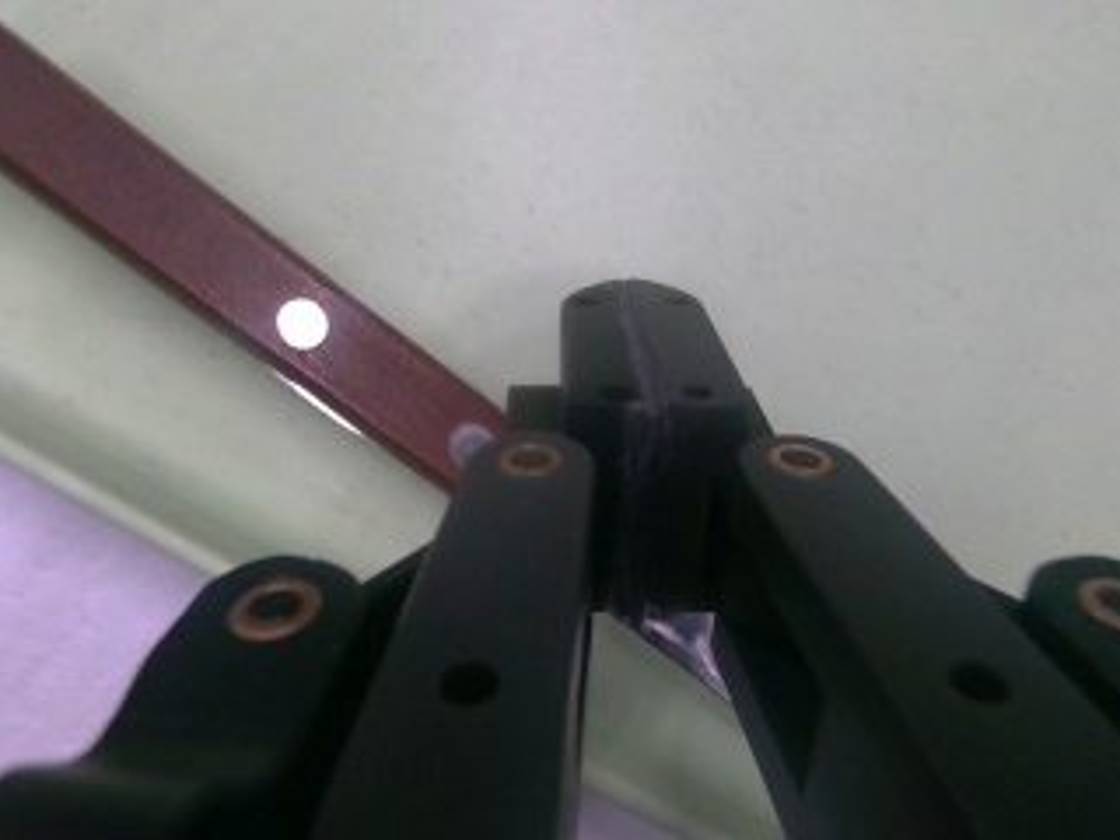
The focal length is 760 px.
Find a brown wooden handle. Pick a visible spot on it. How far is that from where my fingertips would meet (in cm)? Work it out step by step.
Where the fingertips would meet: pixel (604, 387), depth ≈ 10.8 cm
Brown wooden handle: pixel (194, 264), depth ≈ 10.4 cm
Forward = object depth - fingertip depth = 10.4 - 10.8 = -0.4 cm
Right of the fingertips ≈ -5.7 cm
Down from the fingertips ≈ -1.7 cm
Distance = √(forward² + right² + down²) = √((-0.4)² + (-5.7)² + (-1.7)²) = 6.0 cm
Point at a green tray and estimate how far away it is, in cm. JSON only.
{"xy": [964, 180], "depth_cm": 11.7}
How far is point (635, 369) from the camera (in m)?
0.088
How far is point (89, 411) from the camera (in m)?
0.107
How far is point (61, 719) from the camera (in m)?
0.103
